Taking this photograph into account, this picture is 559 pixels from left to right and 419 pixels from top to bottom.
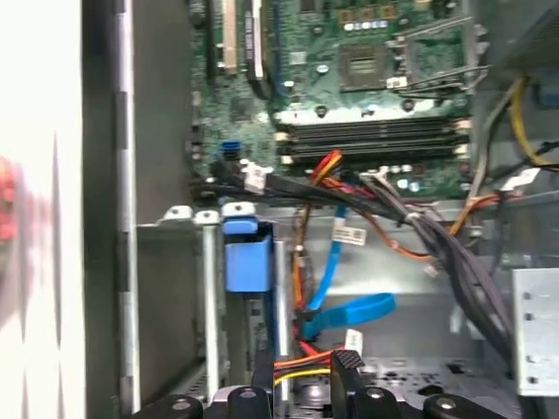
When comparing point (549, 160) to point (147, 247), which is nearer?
point (147, 247)

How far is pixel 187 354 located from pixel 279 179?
17.0cm

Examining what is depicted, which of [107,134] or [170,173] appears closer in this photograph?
[107,134]

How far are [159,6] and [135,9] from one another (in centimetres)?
6.4

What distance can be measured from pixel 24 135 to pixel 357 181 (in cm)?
35.3

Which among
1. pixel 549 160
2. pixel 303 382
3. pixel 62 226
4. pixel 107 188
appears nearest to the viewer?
pixel 107 188

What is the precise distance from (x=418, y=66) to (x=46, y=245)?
0.40 meters

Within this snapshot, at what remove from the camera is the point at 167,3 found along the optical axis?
1.002 feet

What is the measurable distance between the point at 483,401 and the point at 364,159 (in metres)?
0.20

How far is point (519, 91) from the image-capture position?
1.030 feet

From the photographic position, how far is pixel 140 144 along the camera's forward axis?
9.34 inches

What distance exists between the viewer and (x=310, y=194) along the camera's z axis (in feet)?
0.91

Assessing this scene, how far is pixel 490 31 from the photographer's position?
300 mm

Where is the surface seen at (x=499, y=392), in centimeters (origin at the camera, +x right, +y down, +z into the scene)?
(16.1, 13.4, 28.2)

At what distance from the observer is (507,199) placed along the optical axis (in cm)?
25.5

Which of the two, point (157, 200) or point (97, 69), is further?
point (157, 200)

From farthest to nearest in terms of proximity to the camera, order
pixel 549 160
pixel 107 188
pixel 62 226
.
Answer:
1. pixel 62 226
2. pixel 549 160
3. pixel 107 188

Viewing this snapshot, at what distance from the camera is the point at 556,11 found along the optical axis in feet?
0.74

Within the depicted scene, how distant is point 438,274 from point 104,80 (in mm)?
297

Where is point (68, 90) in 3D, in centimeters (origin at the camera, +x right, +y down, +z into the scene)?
(-21.9, -12.4, 40.8)

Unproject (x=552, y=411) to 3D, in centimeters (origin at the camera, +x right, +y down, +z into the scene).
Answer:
(14.0, 10.4, 19.6)

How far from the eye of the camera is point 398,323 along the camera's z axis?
34.7 centimetres

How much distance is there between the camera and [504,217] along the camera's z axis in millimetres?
257
